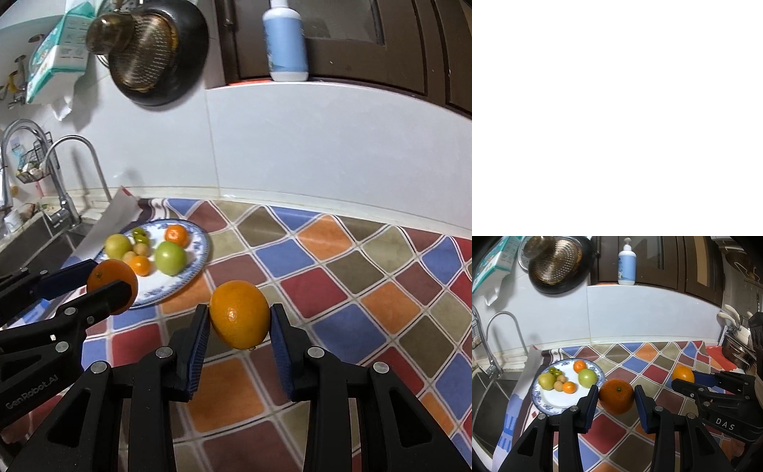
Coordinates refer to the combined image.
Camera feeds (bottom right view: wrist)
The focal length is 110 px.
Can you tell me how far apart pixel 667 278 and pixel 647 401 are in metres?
0.483

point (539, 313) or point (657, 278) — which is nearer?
point (539, 313)

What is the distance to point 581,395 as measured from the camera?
253 millimetres

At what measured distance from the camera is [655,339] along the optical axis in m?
0.419

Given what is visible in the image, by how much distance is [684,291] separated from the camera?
36.9cm

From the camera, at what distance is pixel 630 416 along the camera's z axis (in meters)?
0.214

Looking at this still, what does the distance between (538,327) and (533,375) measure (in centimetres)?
17.7

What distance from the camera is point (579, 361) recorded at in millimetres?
312

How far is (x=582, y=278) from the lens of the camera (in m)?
0.259

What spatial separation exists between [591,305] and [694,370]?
423 millimetres

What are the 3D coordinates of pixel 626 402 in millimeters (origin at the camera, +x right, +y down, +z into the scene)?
(10, 42, 104)

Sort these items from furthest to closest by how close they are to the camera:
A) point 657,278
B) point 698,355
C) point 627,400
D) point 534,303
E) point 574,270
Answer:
point 698,355
point 657,278
point 534,303
point 574,270
point 627,400

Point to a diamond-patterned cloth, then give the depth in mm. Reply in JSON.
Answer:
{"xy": [636, 363], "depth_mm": 368}

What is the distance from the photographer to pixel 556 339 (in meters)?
0.374

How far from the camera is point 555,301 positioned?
0.294 meters

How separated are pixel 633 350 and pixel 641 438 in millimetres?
290

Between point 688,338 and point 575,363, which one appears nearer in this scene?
point 575,363

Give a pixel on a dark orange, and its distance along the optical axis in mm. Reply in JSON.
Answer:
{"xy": [616, 396], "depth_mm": 104}

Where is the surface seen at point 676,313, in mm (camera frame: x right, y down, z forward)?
(234, -179, 366)
